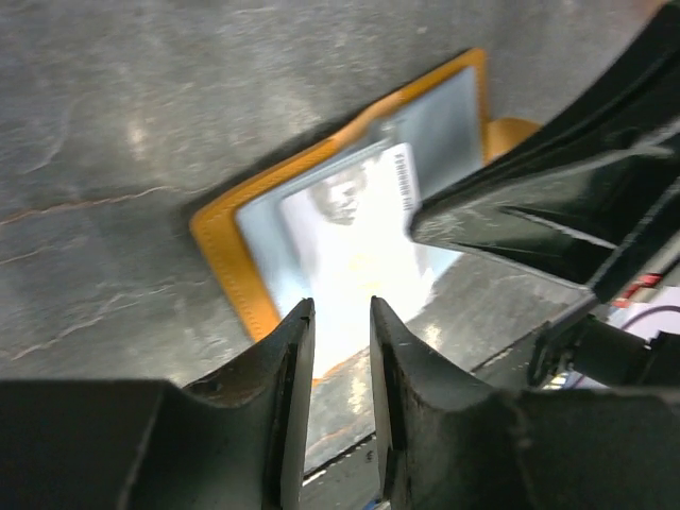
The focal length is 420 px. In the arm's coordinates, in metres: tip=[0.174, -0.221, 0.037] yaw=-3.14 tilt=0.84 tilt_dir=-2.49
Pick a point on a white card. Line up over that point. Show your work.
White card: at (347, 222)
Going straight down, the gripper lands at: (308, 292)
Gap right in the image ≈ 0.017 m
Gap up in the image ≈ 0.026 m
Image right, in the arm's axes = (cos(yaw), sin(yaw)) = (cos(-3.14), sin(-3.14)) = (-1.000, -0.002)
Image up, in the arm's axes = (-sin(yaw), cos(yaw)) = (0.002, -1.000)
Move = gap right × image right + gap up × image up = 0.017 × (-1.000, -0.002) + 0.026 × (0.002, -1.000) = (-0.017, -0.026) m
Target = tip + move = (0.174, -0.221) + (-0.017, -0.026) = (0.157, -0.247) m
Length of the move = √((-0.017)² + (-0.026)²) = 0.031 m
Lined up before moving (within 0.02 m)? 0.031 ≥ 0.02, so no
